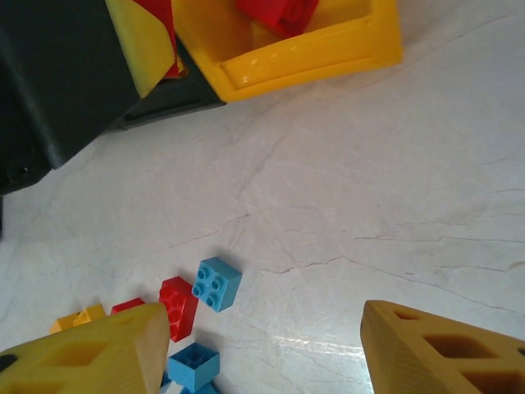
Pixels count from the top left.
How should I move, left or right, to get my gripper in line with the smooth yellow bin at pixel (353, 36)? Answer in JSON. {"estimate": "right"}
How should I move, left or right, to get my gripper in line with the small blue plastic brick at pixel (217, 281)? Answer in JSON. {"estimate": "left"}
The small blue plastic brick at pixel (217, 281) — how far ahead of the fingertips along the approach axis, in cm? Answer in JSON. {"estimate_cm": 13.0}
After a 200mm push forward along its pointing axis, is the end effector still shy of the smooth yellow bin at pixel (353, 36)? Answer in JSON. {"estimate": false}
